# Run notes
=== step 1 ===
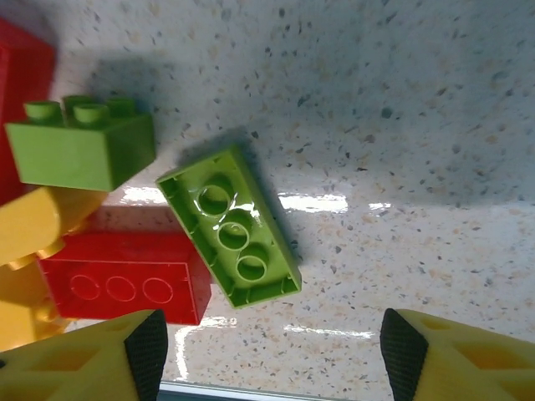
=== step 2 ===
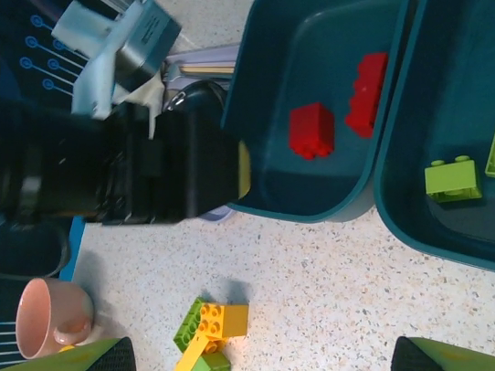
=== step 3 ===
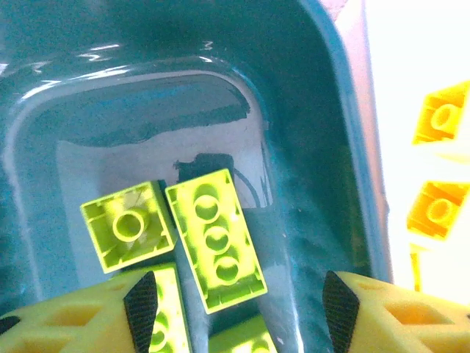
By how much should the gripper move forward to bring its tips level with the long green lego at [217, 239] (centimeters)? 4.5
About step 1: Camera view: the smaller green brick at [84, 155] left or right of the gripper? left
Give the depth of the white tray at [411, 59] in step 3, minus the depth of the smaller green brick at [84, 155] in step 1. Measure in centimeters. 6.1
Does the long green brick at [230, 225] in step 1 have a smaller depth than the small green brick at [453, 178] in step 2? yes
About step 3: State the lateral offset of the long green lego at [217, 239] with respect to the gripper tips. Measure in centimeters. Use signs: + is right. -1.1
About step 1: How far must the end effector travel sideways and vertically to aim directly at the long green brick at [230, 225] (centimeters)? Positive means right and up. (-1.7, +0.8)
